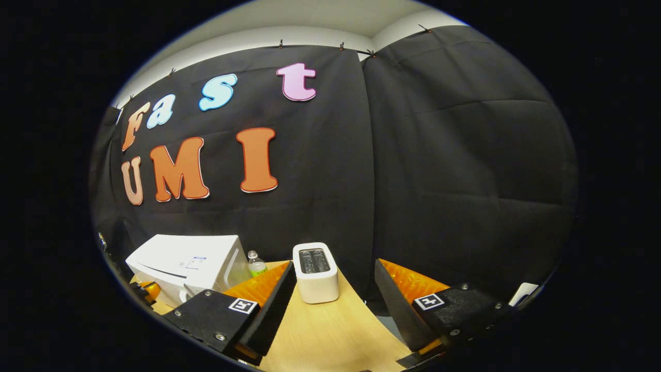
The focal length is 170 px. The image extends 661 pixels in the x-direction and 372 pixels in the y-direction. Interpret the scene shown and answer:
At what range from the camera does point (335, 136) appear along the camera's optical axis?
730 millimetres

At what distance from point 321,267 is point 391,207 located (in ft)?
1.629

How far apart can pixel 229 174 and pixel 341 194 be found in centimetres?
52.3

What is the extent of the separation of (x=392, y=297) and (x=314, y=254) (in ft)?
1.468

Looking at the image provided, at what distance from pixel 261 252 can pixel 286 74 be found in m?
1.006

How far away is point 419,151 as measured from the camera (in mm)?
605

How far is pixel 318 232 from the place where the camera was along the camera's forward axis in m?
0.782

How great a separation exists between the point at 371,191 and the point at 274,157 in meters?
0.498

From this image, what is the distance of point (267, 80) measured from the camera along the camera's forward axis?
581 millimetres

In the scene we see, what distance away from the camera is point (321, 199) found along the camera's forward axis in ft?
2.496

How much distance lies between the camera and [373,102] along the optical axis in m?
0.758

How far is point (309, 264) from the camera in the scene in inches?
17.43

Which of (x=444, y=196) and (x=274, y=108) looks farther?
(x=274, y=108)

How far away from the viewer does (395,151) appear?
0.719 metres

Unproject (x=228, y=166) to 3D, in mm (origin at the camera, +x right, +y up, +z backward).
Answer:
(-438, 114, -597)

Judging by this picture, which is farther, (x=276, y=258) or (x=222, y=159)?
(x=276, y=258)

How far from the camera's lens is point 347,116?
2.388ft

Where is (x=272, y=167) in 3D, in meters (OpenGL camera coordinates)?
(-0.255, 0.113, -0.672)

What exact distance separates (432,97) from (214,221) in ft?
3.689

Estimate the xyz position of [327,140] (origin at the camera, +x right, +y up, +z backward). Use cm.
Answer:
(-1.8, 25.8, -72.8)

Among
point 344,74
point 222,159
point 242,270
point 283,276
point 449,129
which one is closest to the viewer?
point 283,276

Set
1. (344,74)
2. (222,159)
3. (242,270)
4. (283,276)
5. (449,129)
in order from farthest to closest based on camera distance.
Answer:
1. (344,74)
2. (222,159)
3. (449,129)
4. (242,270)
5. (283,276)
